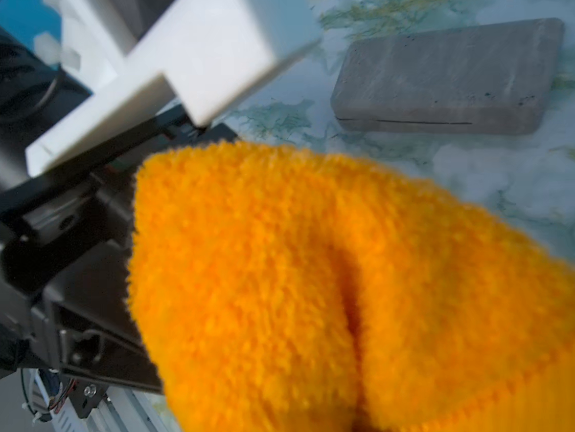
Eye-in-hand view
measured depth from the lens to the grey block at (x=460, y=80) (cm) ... 25.8
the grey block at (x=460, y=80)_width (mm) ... 80
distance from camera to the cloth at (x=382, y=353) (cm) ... 5.4
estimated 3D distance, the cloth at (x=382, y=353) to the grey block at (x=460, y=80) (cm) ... 27.6
